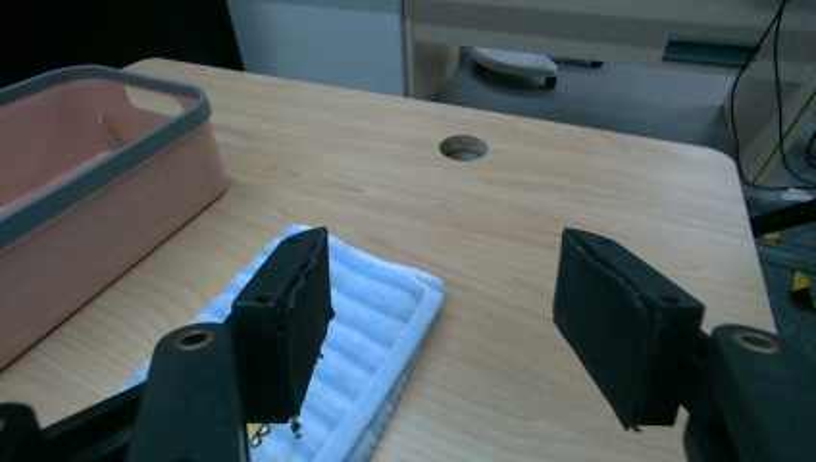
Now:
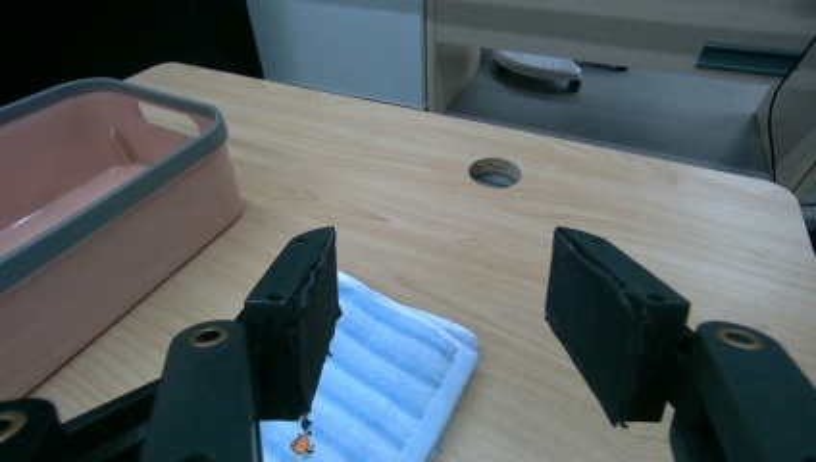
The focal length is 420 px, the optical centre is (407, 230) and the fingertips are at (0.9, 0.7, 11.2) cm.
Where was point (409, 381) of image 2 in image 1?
[381, 319]
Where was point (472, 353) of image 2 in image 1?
[438, 294]
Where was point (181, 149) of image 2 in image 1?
[165, 124]
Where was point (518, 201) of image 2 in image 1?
[485, 171]
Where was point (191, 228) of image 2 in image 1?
[179, 199]
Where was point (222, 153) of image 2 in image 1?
[206, 130]
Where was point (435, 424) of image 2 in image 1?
[405, 353]
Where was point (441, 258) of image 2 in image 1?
[412, 221]
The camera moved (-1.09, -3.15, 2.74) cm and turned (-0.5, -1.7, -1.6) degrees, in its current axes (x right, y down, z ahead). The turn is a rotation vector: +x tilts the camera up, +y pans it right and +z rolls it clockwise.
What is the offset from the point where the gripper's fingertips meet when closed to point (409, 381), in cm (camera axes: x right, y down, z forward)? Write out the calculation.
In image 1: (381, 319)
Lens distortion: small
Corrected for the turn = (381, 319) rotated by (0.5, 1.7, 1.6) degrees = (391, 314)
Shift in y = 314 - 381 = -67 px
Pixels from centre = 314 - 230 = 84 px
Depth = (focal length * move down - pixels from centre * move ahead) / shift = (420 * (-3.15) - 84 * 2.74) / (-67) = (-1323 - 230.16) / (-67) = -1553.16 / (-67) = 23.2 cm
Right of the camera = (x - centre x) * depth / focal length = (409 - 407) * 23.2 / 420 = 0.1 cm
Down from the camera = (y - centre y) * depth / focal length = (381 - 230) * 23.2 / 420 = 8.3 cm
From the fingertips = (right, down, depth) - fingertips = (0.1, 8.3, 23.2) - (0.9, 0.7, 11.2) = (-0.8, 7.6, 12.0) cm
If I closed now, would that point be between the fingertips? no
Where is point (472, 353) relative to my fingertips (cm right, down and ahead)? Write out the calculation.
In image 1: (438, 294)
Lens distortion: small
Corrected for the turn = (438, 294) rotated by (0.5, 1.7, 1.6) degrees = (449, 291)
Shift in y = 291 - 353 = -62 px
Pixels from centre = 291 - 230 = 61 px
Depth = (focal length * move down - pixels from centre * move ahead) / shift = (420 * (-3.15) - 61 * 2.74) / (-62) = (-1323 - 167.14) / (-62) = -1490.14 / (-62) = 24.0 cm
Right of the camera = (x - centre x) * depth / focal length = (472 - 407) * 24.0 / 420 = 3.7 cm
Down from the camera = (y - centre y) * depth / focal length = (353 - 230) * 24.0 / 420 = 7.0 cm
From the fingertips = (right, down, depth) - fingertips = (3.7, 7.0, 24.0) - (0.9, 0.7, 11.2) = (2.8, 6.3, 12.8) cm
If I closed now, would that point be between the fingertips? no
